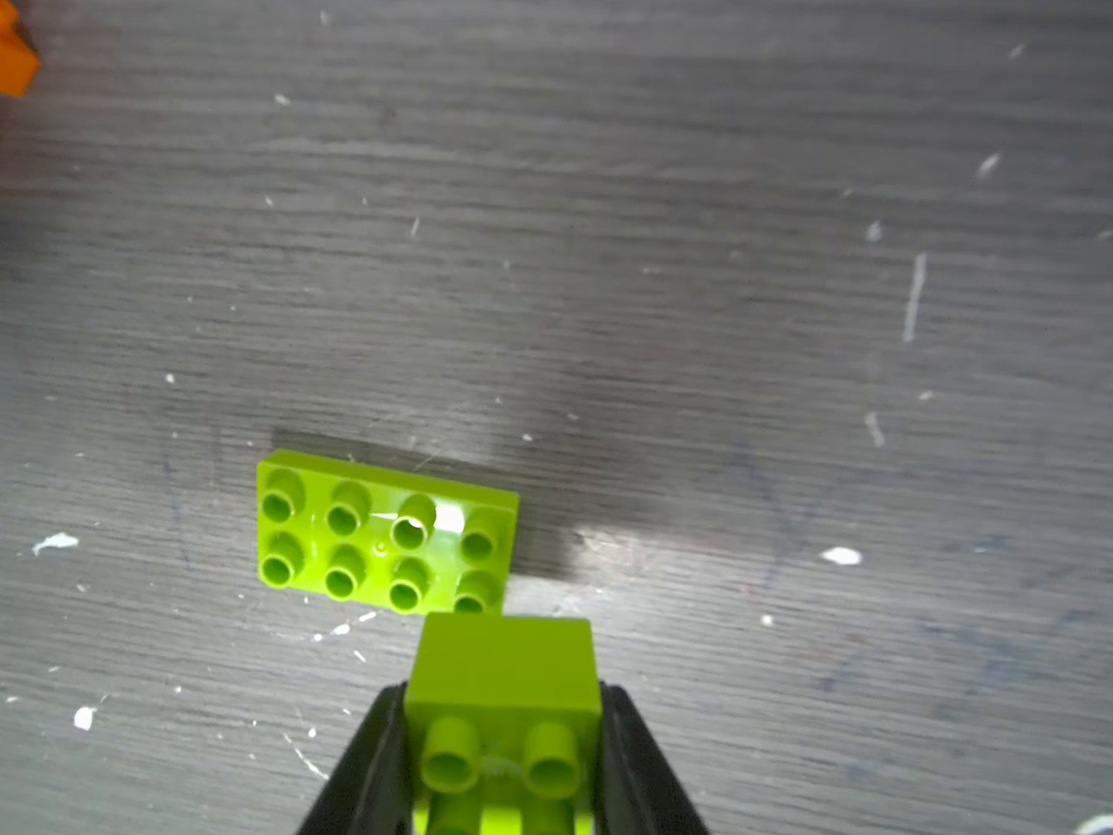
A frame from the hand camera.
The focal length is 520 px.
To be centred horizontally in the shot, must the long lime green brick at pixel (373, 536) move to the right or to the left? Right.
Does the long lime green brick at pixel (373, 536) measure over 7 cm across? No.
